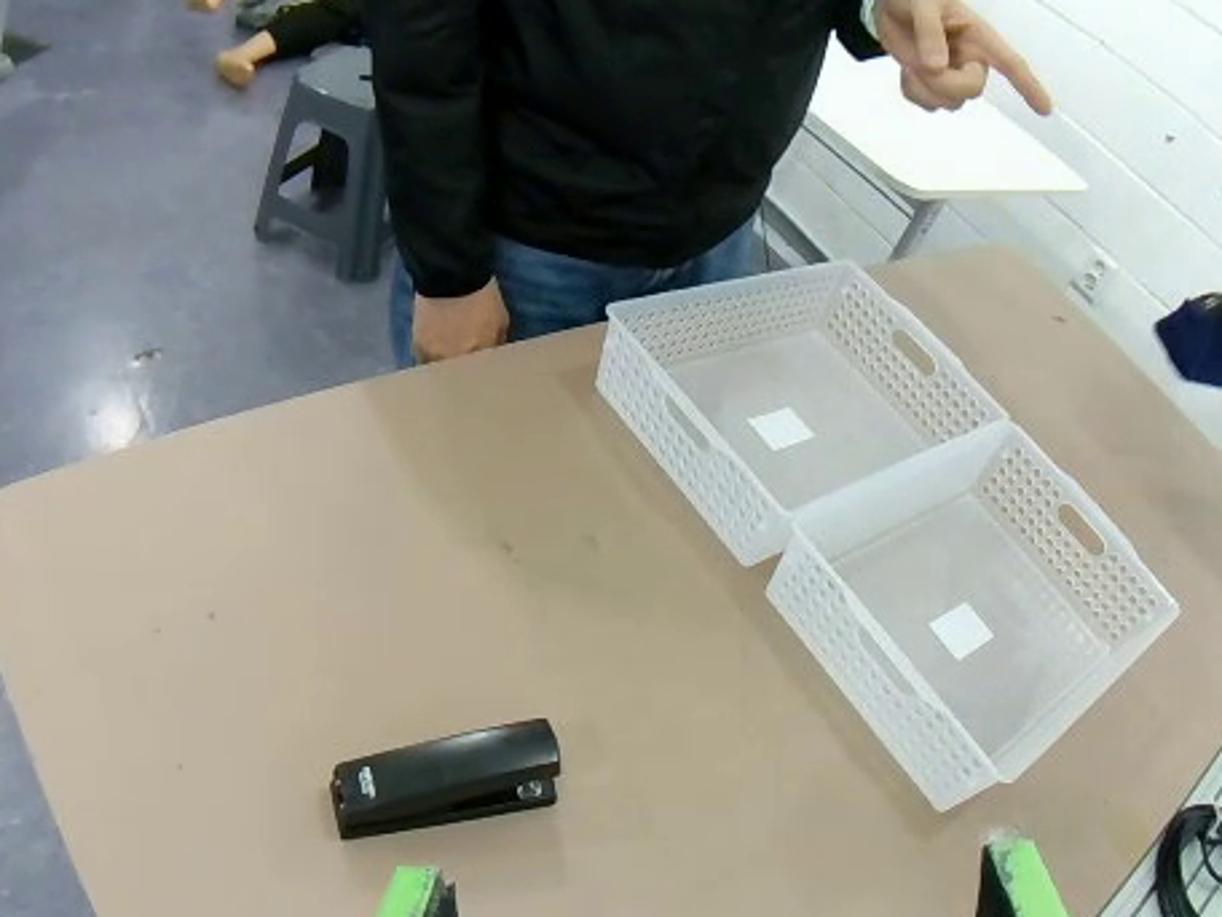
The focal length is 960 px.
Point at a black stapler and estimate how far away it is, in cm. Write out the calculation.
Pixel: (483, 773)
Edge pixels: (334, 799), (559, 759)
Span in pixels = sqrt((559 - 334)^2 + (799 - 759)^2) = 229 px
Real span: about 11.4 cm
Depth = focal length * real span / span in pixels = 960 * 11.4 / 229 = 47.8 cm
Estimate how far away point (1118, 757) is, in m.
0.702
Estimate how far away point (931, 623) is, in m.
0.707
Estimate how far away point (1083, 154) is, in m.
1.776
